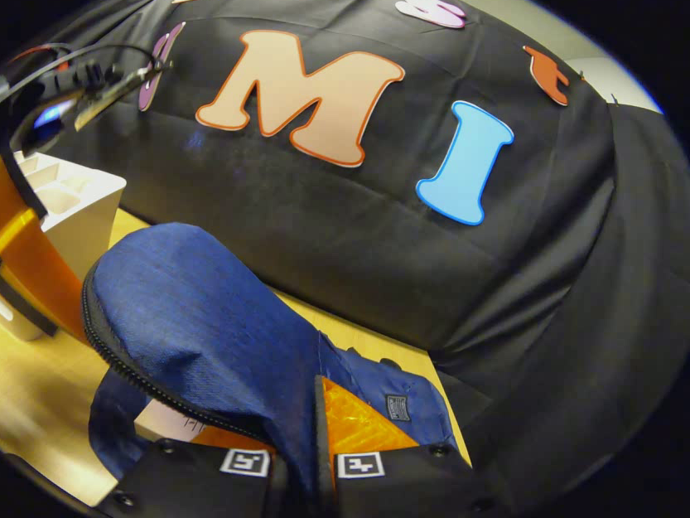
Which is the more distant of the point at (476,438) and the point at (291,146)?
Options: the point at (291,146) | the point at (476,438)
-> the point at (476,438)
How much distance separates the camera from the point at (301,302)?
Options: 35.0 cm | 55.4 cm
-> 55.4 cm
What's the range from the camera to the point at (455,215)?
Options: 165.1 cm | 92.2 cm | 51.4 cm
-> 51.4 cm
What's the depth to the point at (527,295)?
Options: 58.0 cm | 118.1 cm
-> 58.0 cm
